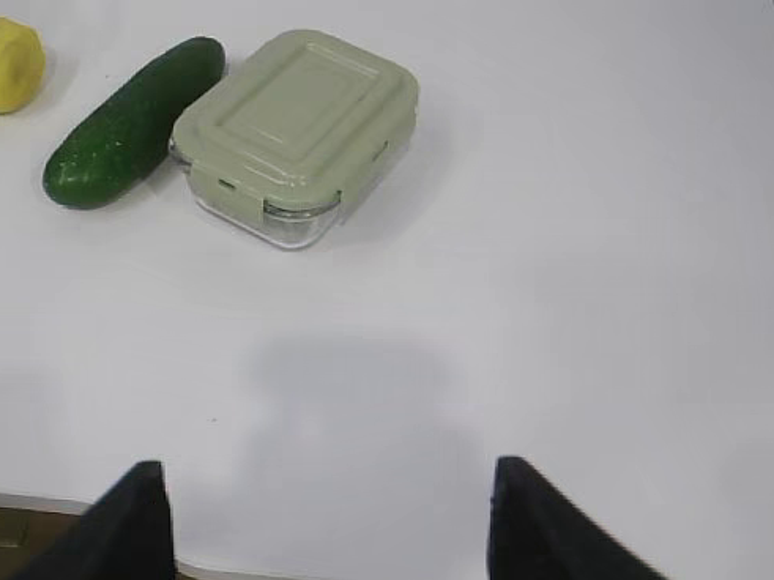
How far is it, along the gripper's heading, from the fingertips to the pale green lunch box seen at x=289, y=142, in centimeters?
32.5 centimeters in the pointing direction.
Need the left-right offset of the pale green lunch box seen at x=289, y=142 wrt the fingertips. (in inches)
That's 0.6 inches to the left.
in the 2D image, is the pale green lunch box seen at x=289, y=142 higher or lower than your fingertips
In the 2D image, the pale green lunch box seen at x=289, y=142 appears higher than the fingertips.
